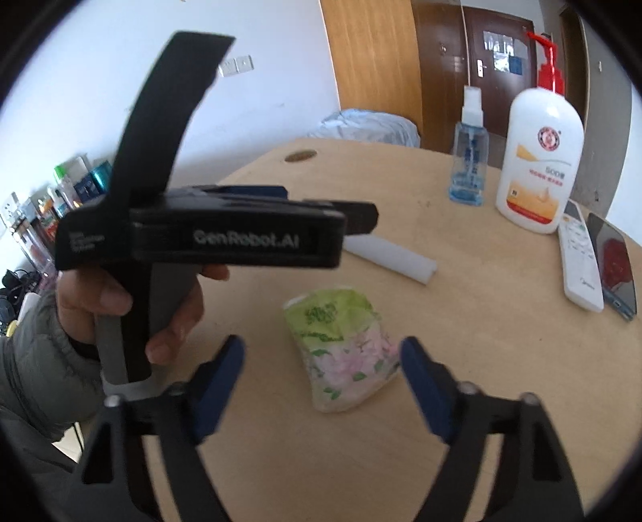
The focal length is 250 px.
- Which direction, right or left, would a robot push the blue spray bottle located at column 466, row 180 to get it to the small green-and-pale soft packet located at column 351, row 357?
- Left
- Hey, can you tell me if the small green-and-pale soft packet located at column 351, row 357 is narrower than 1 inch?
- No
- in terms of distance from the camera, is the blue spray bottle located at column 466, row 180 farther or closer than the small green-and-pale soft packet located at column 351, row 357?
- Farther
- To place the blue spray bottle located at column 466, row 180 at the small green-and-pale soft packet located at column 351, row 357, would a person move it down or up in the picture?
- Down
